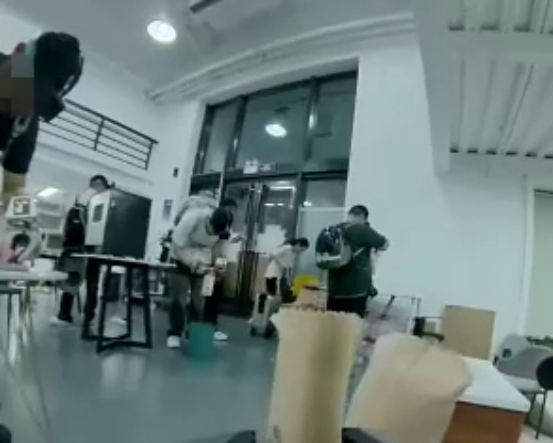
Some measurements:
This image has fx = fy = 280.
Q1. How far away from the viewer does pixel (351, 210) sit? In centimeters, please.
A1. 298.8

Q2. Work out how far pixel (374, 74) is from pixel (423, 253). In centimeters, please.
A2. 277.0

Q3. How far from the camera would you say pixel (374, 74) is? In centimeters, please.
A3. 409.3

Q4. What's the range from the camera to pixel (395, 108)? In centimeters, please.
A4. 381.2

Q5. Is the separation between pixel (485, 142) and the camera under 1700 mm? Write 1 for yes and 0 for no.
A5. 0

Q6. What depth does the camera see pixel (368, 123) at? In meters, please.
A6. 3.951

